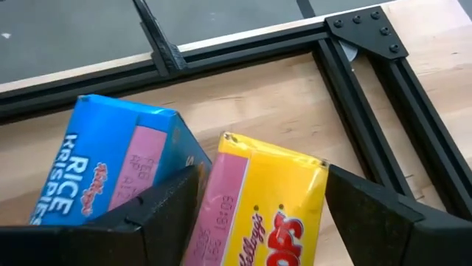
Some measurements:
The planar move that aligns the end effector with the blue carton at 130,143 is 0.049 meters left and 0.023 meters up.
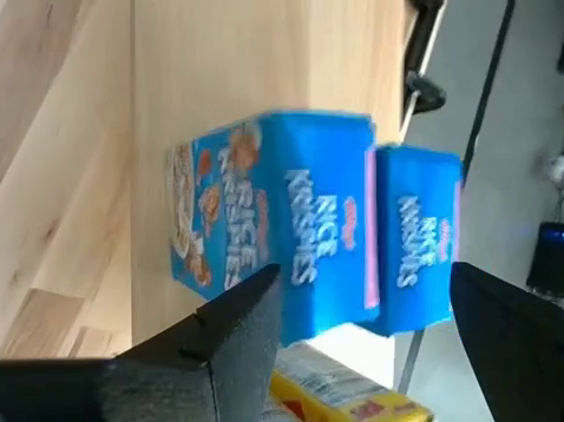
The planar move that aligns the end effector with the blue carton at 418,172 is 0.020 meters right and 0.020 meters up.
